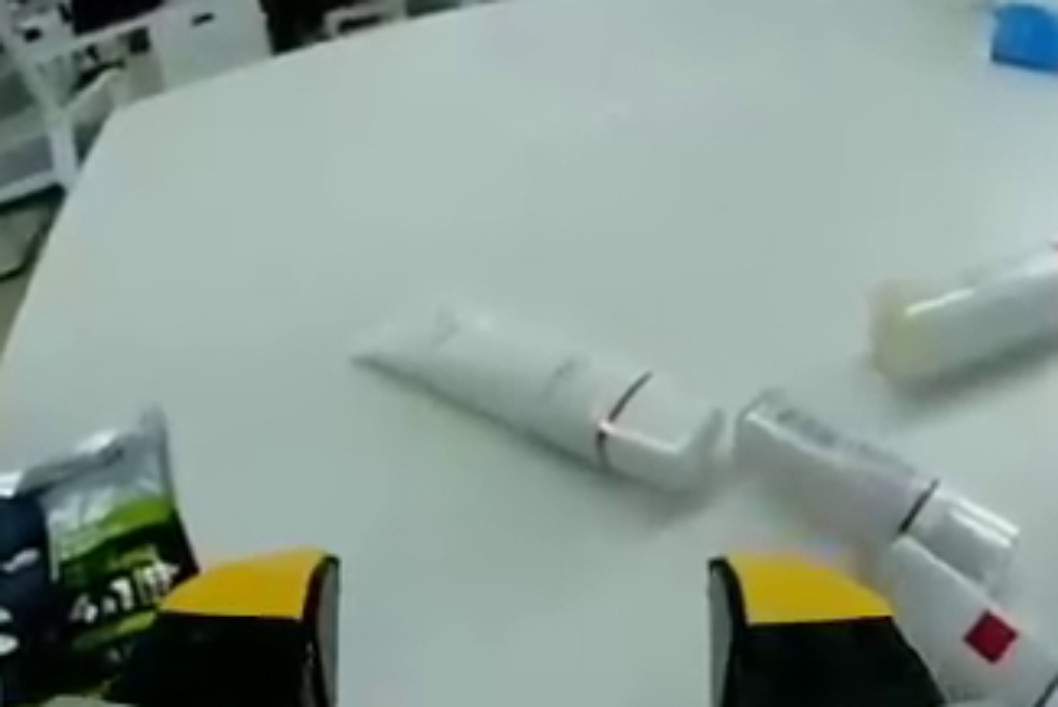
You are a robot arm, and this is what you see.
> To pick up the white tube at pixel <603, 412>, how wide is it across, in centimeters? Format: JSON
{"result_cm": 4.4}
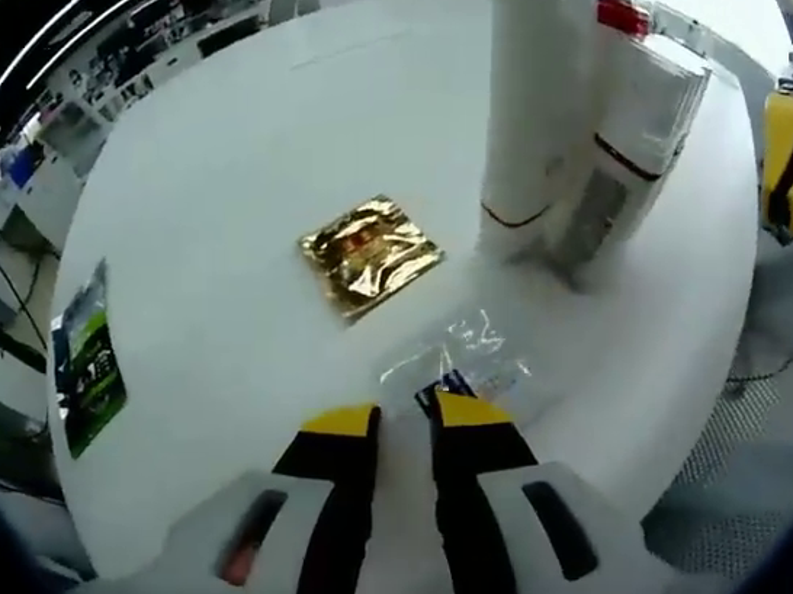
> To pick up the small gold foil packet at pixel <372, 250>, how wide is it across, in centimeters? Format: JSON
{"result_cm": 5.9}
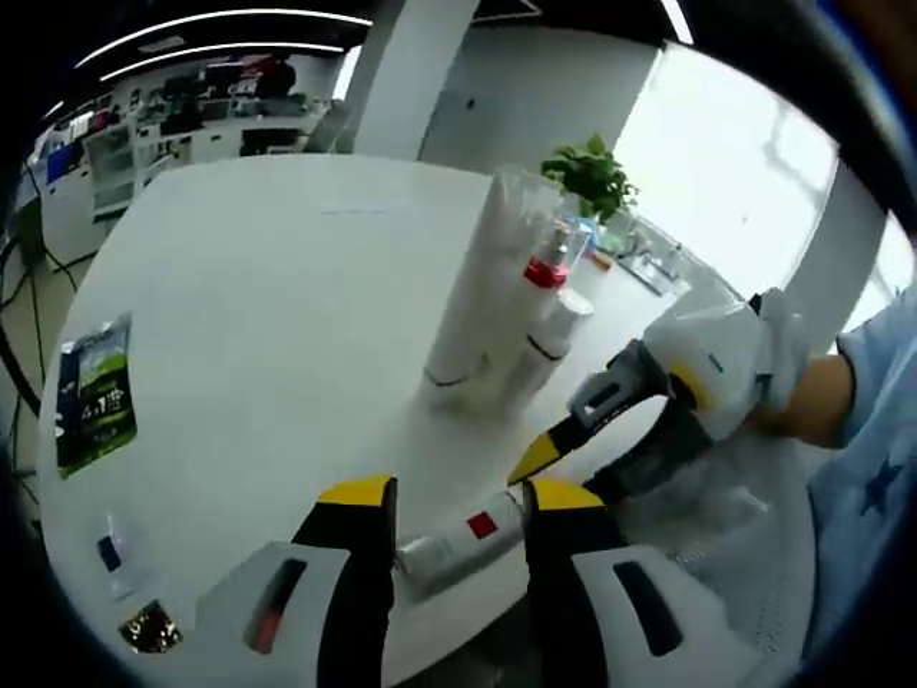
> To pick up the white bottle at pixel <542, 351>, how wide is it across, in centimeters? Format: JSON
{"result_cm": 3.0}
